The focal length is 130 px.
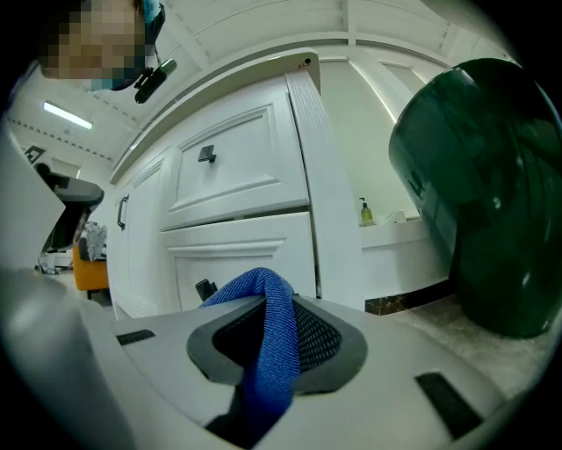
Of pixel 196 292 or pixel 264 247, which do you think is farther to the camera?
pixel 196 292

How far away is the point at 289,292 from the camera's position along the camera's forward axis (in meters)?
0.102

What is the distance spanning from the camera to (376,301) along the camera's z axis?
51.8cm

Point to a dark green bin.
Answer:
[479, 197]

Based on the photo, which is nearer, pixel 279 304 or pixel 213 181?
pixel 279 304

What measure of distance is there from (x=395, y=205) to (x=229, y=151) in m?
0.935

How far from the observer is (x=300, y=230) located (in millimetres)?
156

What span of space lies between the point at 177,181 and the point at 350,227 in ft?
1.047

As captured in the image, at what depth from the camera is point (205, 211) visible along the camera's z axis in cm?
19.1

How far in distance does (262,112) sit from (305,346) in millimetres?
314

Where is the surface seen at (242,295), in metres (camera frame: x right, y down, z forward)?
(-0.030, 0.052, 0.099)

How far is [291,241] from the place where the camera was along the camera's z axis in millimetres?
157

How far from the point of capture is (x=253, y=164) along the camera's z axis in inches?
7.24

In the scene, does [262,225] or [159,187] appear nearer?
[262,225]

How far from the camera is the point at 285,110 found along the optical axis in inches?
6.93

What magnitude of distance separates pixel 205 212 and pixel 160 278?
184 millimetres

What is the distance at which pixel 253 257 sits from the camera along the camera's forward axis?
17.1 centimetres

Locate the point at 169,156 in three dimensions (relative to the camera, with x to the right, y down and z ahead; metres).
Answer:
(-0.276, -0.184, 0.245)
